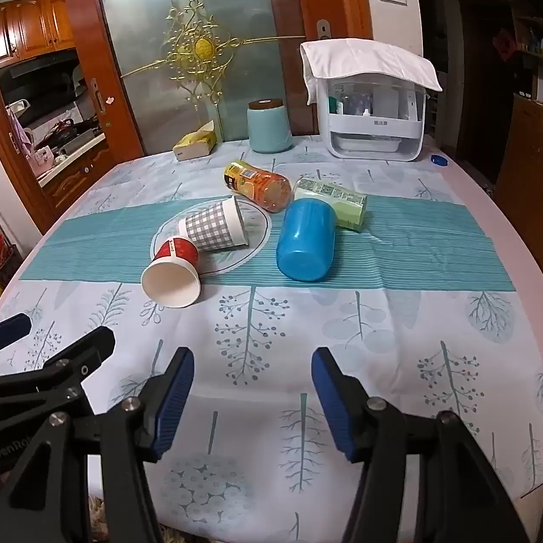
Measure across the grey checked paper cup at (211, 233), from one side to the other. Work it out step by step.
Real span ~ 6.5 cm
Edge pixels: (206, 208), (216, 252)
Span in the image = sqrt((216 - 206)**2 + (252 - 208)**2) = 45 px
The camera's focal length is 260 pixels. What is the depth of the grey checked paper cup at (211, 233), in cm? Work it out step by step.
Distance from the camera = focal length * real span / span in the image = 260 * 6.5 / 45 = 37.6 cm
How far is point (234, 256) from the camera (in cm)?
37.3
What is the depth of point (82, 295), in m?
0.372
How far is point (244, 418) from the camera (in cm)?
22.3
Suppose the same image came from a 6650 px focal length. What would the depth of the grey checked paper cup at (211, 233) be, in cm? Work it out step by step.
Distance from the camera = focal length * real span / span in the image = 6650 * 6.5 / 45 = 960.6 cm
